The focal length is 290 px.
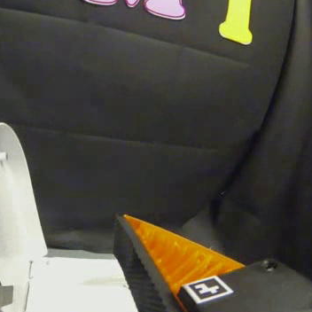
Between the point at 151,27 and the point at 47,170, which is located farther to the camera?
the point at 47,170

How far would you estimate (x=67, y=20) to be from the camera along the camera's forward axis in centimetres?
70.3

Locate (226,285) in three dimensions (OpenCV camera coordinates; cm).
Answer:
(2.9, 5.2, 9.1)

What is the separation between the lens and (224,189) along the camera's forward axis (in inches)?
49.71

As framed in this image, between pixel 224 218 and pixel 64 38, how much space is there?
3.461 feet

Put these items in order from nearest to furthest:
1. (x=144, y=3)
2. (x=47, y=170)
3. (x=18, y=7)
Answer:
(x=18, y=7)
(x=144, y=3)
(x=47, y=170)

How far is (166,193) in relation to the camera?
1.131 meters

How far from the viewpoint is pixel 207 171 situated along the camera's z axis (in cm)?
115.8

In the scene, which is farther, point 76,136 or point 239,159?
point 239,159

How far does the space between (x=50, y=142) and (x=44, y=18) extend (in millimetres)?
430

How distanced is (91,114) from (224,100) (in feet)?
1.617

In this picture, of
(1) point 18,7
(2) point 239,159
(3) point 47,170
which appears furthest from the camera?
(2) point 239,159

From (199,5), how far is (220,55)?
20.5 centimetres

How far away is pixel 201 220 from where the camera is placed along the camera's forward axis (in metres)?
1.329

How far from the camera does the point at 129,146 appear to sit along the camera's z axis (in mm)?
956

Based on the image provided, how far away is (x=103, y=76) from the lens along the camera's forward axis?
32.04 inches

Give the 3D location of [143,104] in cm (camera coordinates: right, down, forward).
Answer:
(-3.8, -18.5, 90.4)

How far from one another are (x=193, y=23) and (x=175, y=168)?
579 millimetres

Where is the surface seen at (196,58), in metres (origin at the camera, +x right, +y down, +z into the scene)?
(0.150, -0.352, 0.913)

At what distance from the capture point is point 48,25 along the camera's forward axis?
0.686 m

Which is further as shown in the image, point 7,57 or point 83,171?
point 83,171

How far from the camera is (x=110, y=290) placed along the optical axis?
0.513 metres

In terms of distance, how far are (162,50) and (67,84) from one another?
32.2 centimetres
